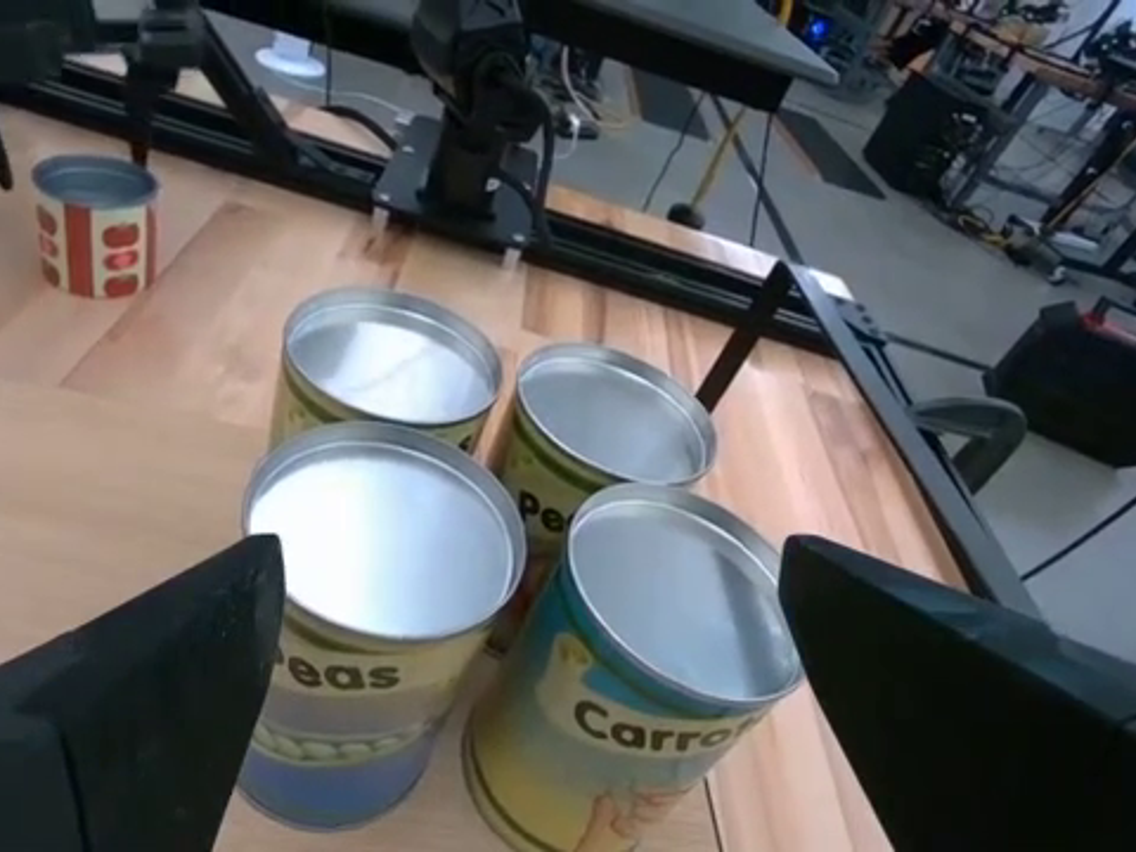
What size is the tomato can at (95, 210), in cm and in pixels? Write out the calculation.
Actual span ≈ 7.8 cm
Edge pixels: (95, 157), (95, 297)
Apparent span = 297 - 157 = 140 px
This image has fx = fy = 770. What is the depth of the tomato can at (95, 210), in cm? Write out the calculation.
Distance = focal length × actual span / apparent span = 770 × 7.8 / 140 = 42.9 cm
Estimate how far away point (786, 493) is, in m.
0.485
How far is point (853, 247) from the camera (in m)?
3.086
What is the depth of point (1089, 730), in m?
0.060
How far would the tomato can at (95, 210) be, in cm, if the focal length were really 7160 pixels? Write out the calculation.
Distance = focal length × actual span / apparent span = 7160 × 7.8 / 140 = 398.9 cm
